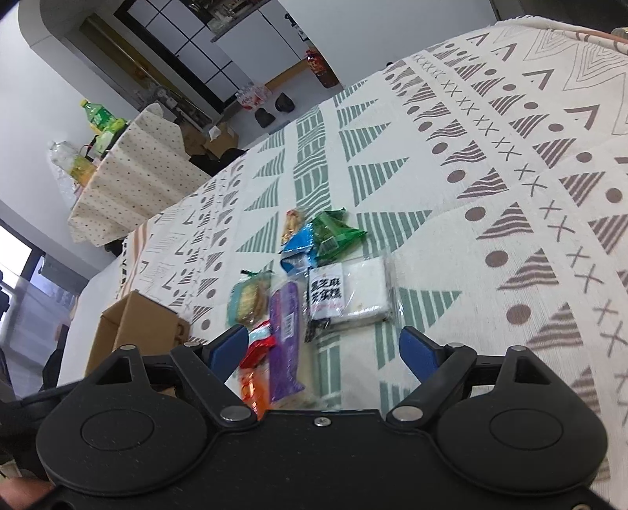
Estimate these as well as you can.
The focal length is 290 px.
Pixel (478, 141) nearer to the lens than pixel (310, 84)? Answer yes or no.
yes
farther from camera: pixel (345, 218) or pixel (231, 61)?
pixel (231, 61)
pixel (239, 115) further from lens than pixel (474, 90)
Answer yes or no.
yes
